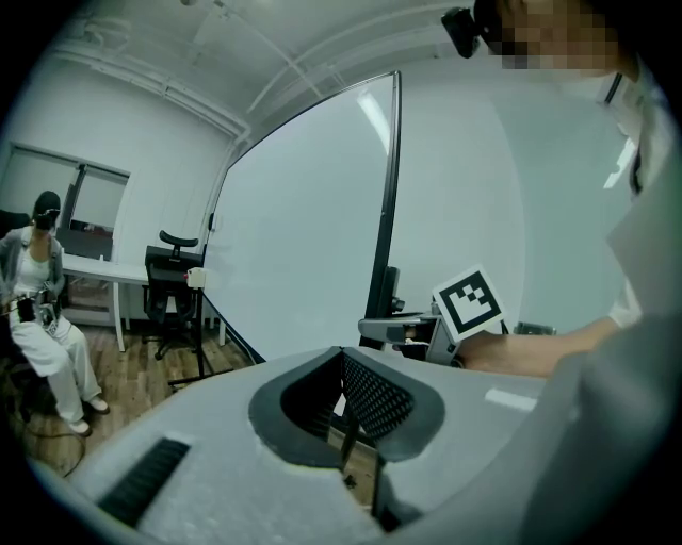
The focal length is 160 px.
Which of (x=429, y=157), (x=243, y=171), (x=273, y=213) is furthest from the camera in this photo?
(x=429, y=157)

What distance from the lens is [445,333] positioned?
0.518 ft

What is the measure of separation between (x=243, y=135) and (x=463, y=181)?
8.745 feet

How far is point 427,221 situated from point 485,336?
2.556ft

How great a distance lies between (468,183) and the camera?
2.216 ft

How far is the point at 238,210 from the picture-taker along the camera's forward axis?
2.160ft

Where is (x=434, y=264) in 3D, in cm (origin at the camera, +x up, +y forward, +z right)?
(3.2, 74.5, 46.4)

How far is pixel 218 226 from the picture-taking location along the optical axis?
2.553 ft

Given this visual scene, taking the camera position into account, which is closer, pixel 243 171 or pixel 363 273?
pixel 363 273

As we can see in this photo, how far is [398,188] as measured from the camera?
2.908 feet

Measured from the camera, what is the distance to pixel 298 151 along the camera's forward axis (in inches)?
18.68

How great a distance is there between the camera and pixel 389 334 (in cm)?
21.3

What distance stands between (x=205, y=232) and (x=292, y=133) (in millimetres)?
2047

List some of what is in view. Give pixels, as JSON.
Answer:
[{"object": "board", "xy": [310, 244]}]

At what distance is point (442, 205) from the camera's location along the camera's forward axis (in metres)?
0.74

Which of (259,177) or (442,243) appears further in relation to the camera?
(442,243)

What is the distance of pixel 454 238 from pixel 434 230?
0.11 meters

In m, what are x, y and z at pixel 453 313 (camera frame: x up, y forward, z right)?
(-0.047, 0.152, 0.121)
